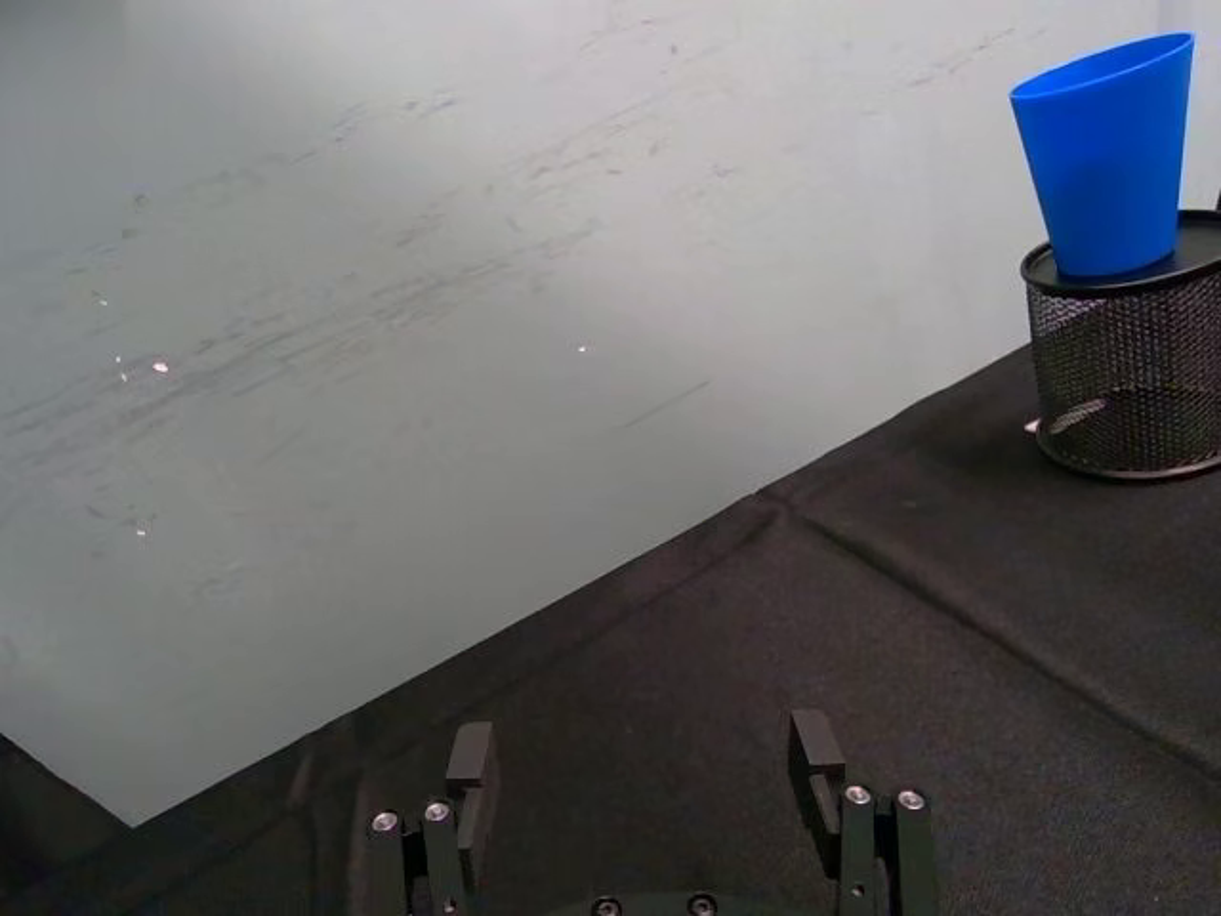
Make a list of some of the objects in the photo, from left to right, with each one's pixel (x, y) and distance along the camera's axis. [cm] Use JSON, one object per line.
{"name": "blue plastic cup", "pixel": [1103, 132], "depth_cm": 29.0}
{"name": "black mesh basket", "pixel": [1128, 367], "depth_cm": 32.1}

